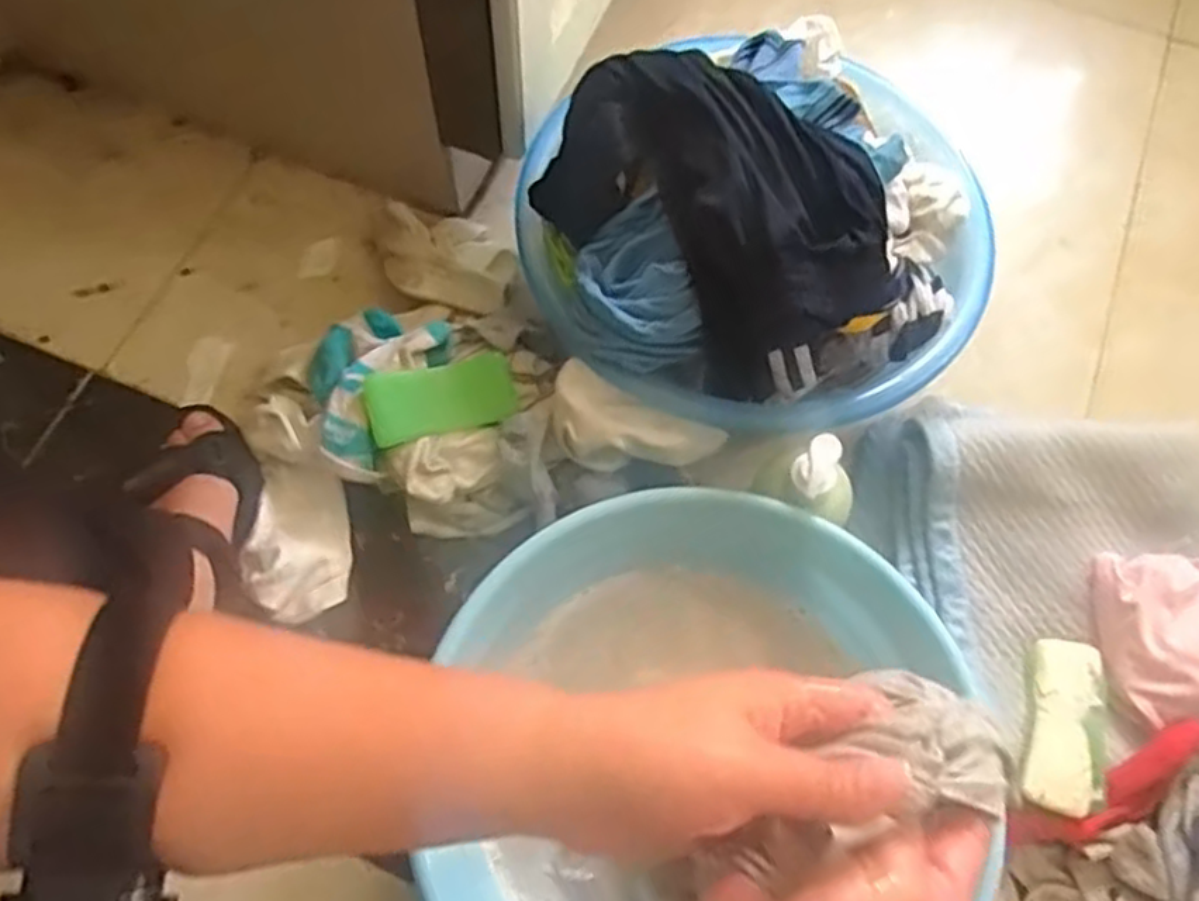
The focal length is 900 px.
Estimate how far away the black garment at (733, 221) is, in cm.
63.0
